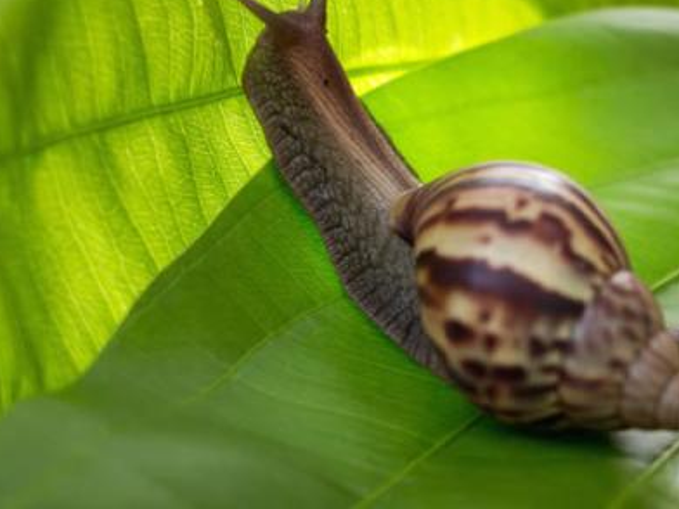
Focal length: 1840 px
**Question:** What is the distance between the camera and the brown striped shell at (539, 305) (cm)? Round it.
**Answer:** 30 cm

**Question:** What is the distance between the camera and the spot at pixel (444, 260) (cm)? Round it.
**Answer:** 31 cm

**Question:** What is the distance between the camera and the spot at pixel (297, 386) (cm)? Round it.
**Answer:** 31 cm

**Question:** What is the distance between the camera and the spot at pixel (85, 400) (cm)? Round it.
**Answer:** 28 cm

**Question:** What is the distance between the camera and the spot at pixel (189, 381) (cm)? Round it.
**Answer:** 30 cm

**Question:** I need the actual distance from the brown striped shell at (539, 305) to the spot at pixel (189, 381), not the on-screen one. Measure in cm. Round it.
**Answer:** 6 cm

